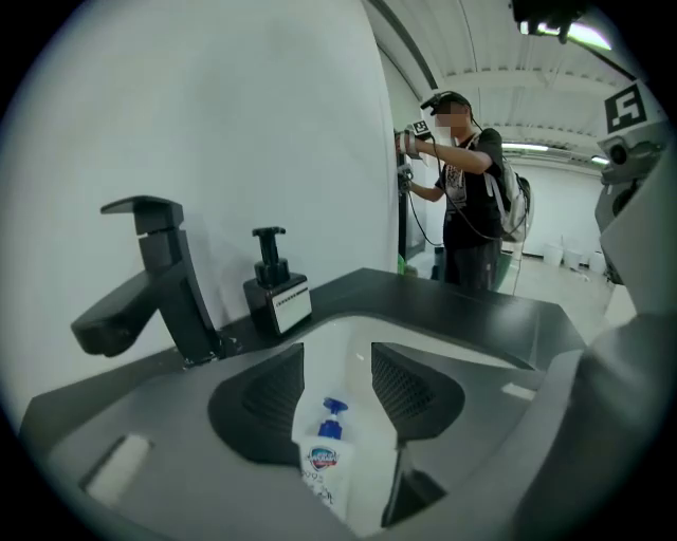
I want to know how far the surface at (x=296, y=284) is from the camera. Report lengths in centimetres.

21.2 cm.

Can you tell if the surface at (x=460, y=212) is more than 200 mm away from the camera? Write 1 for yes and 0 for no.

1

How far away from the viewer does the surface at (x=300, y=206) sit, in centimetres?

29.3 cm.

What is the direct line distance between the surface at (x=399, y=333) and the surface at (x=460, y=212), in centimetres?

66.2 cm.

